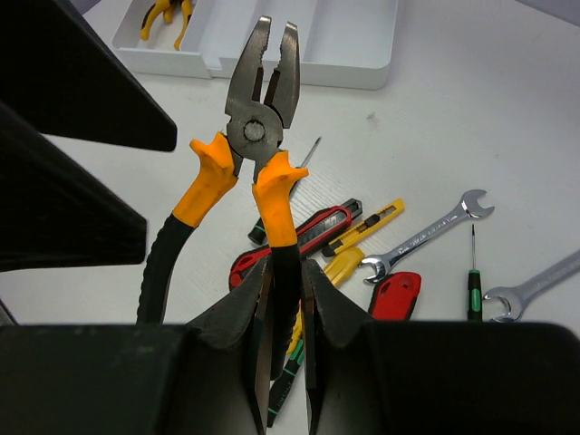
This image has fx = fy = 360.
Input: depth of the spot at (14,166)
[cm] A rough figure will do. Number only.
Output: 7
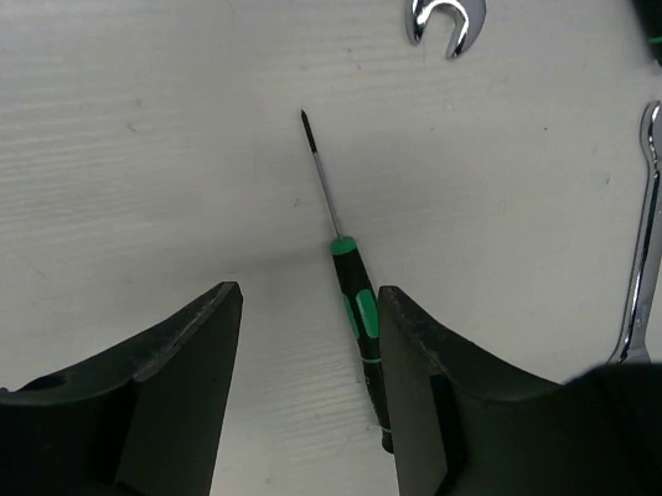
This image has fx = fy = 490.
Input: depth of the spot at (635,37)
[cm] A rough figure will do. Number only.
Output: 19
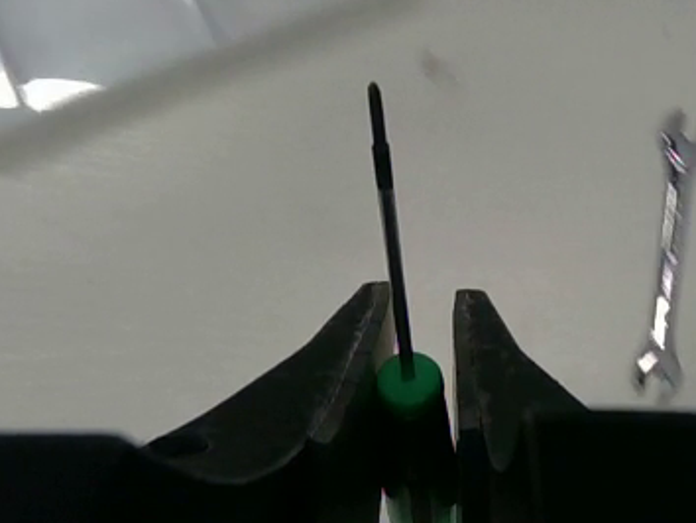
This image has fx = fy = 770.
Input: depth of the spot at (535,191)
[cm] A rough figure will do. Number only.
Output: 38
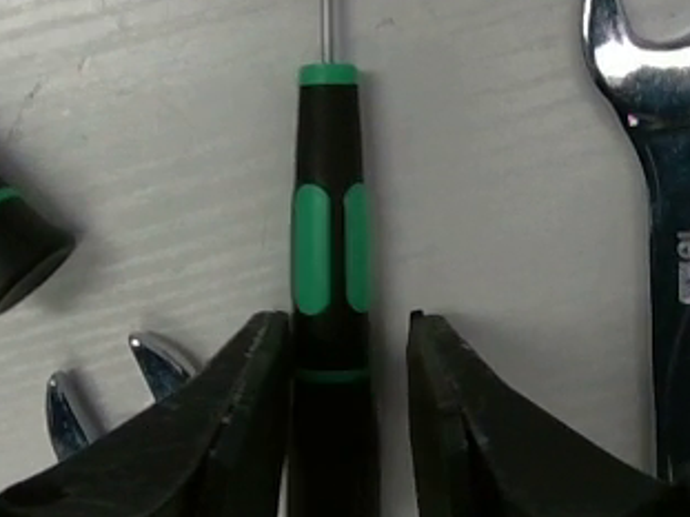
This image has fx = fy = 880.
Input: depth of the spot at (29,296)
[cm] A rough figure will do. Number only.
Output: 15
